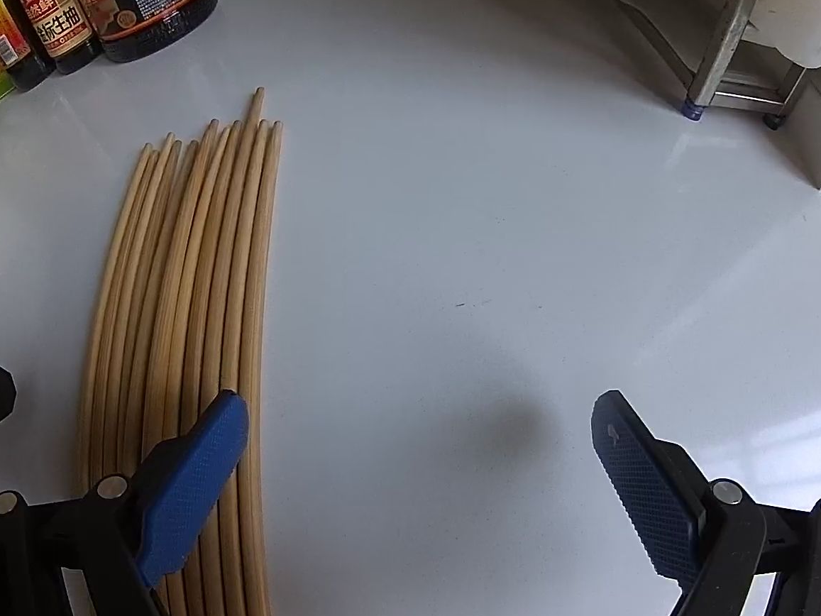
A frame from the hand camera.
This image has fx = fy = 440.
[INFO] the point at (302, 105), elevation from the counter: 0 inches
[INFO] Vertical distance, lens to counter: 5 inches
